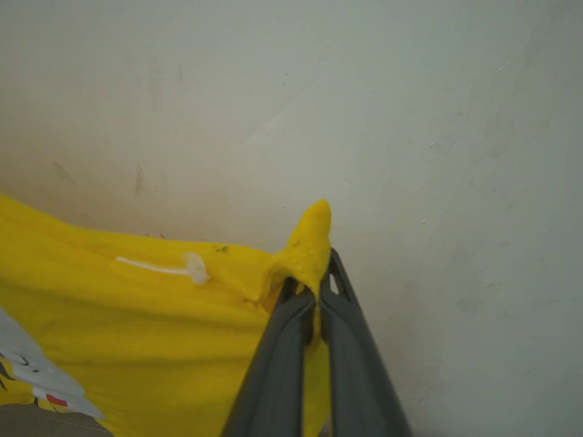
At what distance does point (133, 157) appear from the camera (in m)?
0.25

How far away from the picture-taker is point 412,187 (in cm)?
21.8

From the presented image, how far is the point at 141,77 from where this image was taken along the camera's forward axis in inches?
10.20

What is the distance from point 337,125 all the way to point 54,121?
26.1cm

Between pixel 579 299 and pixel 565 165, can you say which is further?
pixel 579 299

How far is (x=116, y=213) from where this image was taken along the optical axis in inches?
10.19

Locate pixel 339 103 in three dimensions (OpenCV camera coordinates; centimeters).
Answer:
(3.6, -8.7, 22.3)

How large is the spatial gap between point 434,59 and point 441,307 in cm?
22.9

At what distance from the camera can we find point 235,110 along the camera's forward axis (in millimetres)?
232

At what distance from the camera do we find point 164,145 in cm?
24.2

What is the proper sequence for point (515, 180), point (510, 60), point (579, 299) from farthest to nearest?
point (579, 299) → point (515, 180) → point (510, 60)

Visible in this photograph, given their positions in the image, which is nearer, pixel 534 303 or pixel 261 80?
pixel 261 80

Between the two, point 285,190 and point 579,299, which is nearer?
point 285,190

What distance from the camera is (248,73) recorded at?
235 mm

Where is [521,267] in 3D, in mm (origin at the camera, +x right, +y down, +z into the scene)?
(213, 46, 258)

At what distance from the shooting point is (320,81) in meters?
0.23

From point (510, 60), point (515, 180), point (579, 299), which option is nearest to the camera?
point (510, 60)

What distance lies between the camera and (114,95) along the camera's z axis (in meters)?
0.27

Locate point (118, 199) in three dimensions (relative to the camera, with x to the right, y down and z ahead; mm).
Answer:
(-153, -16, 277)

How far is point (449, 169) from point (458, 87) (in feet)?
0.20

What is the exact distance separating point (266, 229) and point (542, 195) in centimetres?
22.6

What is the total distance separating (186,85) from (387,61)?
0.16 metres

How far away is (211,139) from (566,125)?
0.27 metres
